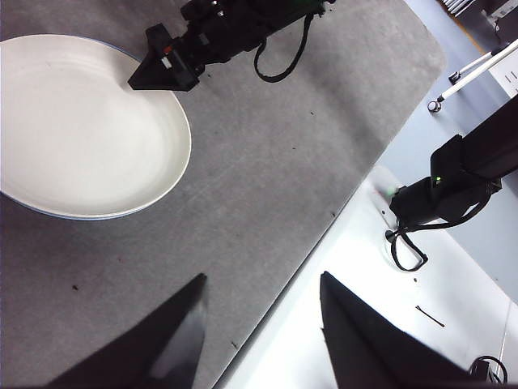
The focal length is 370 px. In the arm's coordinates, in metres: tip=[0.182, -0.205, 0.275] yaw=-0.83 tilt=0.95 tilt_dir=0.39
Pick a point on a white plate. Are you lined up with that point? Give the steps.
White plate: at (81, 130)
Spot straight below the gripper: (140, 356)
Gap right in the image: about -0.091 m
Gap up in the image: about 0.189 m
Image right, in the arm's axes = (cos(yaw), sin(yaw)) = (cos(-0.83), sin(-0.83)) = (0.675, -0.738)
Image up, in the arm's axes = (-sin(yaw), cos(yaw)) = (0.738, 0.675)
Move = gap right * image right + gap up * image up = -0.091 * (0.675, -0.738) + 0.189 * (0.738, 0.675) = (0.078, 0.195) m
Target = tip + move = (0.182, -0.205) + (0.078, 0.195) = (0.260, -0.010) m
Distance to move = sqrt(0.078^2 + 0.195^2) = 0.210 m
Lined up (within 0.02 m)? 0.210 >= 0.02, so no
